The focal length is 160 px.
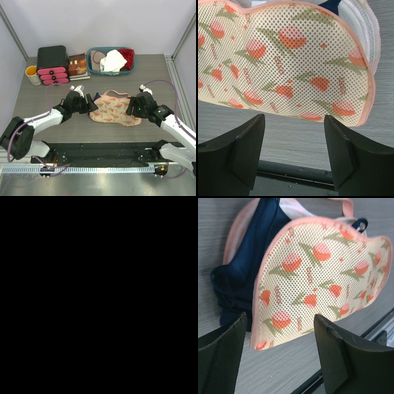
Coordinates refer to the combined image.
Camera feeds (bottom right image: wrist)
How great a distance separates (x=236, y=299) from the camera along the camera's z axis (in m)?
0.164

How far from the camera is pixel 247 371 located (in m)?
0.216

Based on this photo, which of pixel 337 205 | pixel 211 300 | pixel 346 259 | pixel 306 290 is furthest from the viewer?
pixel 337 205

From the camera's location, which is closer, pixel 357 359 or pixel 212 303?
pixel 357 359

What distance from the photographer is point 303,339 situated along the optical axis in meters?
0.288

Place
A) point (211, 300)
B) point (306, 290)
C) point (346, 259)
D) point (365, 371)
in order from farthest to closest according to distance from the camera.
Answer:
point (346, 259) → point (306, 290) → point (211, 300) → point (365, 371)

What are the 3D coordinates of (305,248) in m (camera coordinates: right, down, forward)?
(0.011, -0.055, 0.189)

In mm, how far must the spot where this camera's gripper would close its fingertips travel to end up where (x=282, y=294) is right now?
40

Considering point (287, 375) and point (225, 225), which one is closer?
point (225, 225)

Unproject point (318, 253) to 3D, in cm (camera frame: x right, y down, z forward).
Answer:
(2.8, -5.3, 20.3)

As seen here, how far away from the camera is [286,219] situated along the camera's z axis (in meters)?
0.174

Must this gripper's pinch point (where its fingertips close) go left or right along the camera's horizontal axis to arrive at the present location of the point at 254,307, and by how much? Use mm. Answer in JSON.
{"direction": "left", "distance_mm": 26}

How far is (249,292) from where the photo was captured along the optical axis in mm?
163

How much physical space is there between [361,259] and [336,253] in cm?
4.4

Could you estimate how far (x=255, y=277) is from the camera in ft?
0.525

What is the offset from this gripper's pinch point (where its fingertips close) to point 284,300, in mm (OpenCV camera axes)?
(0, -14, 38)

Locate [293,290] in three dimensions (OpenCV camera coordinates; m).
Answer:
(-0.003, -0.007, 0.192)

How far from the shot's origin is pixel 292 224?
16.8cm

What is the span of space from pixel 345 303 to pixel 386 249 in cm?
12.4

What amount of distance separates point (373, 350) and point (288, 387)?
26.4 cm

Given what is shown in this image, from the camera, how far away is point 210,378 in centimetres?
7.0

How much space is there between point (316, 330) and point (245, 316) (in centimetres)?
6.4

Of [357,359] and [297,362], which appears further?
[297,362]

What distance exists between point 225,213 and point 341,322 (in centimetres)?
30.5

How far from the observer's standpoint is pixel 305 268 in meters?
0.197

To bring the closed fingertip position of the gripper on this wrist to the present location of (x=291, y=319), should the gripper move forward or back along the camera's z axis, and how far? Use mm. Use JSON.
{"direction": "forward", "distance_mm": 51}

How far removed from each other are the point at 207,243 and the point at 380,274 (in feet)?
0.966
